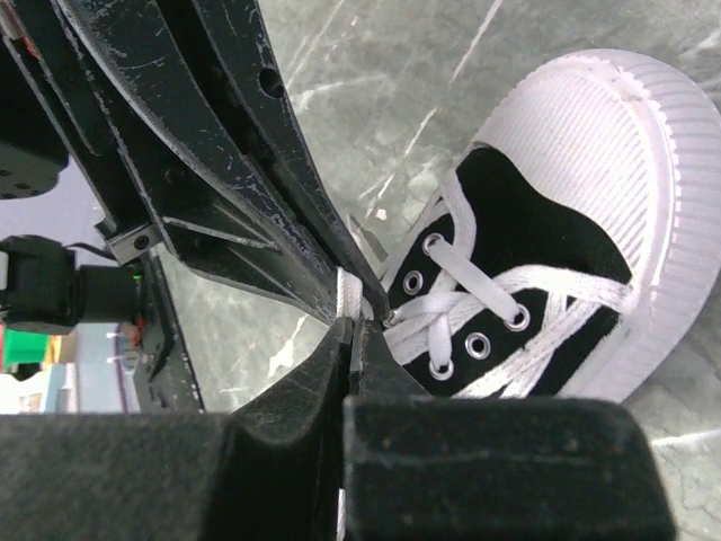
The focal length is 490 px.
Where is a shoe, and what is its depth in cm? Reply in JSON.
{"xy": [552, 269], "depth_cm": 14.6}
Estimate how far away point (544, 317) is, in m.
0.147
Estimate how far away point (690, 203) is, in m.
0.129
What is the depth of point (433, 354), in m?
0.164
